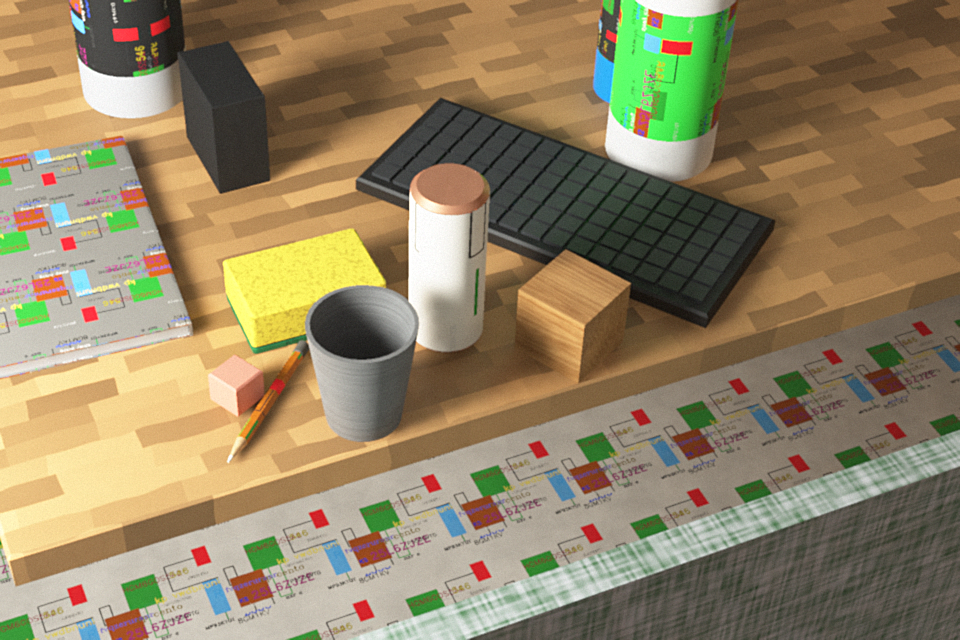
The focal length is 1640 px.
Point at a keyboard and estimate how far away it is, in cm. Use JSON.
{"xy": [583, 209], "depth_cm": 125.6}
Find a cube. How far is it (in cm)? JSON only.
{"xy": [236, 385], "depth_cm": 109.3}
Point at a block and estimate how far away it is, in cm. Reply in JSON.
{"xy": [571, 315], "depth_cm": 111.1}
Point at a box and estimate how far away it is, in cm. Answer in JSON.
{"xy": [224, 116], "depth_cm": 123.2}
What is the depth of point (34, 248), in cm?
120.8
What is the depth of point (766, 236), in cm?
125.4
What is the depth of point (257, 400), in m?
1.116
